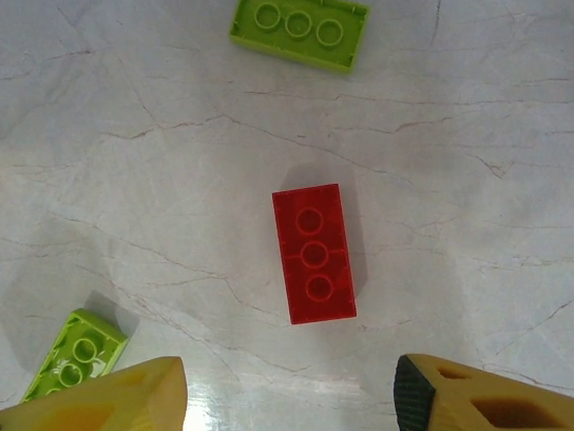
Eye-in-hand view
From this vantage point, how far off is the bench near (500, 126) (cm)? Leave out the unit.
21.1

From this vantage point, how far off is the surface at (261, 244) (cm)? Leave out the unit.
22.0

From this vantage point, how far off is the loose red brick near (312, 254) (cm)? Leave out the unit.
19.9

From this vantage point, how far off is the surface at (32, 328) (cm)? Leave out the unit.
23.0

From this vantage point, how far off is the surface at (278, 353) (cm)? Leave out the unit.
22.1

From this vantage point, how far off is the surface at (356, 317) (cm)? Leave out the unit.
21.8

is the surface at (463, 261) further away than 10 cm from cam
yes

